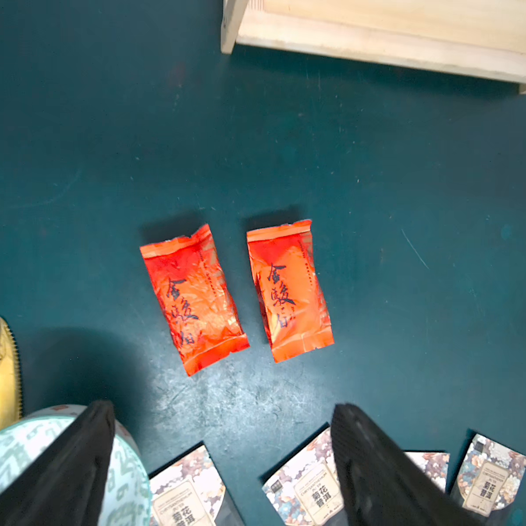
will need to grip the red sachet at 183,264, how wide is it
1: 88 mm 2: 287 mm 3: 49 mm 4: 159 mm
3
What is the longest dimension of the red sachet at 183,264?
1: 31 mm 2: 53 mm 3: 93 mm 4: 17 mm
3
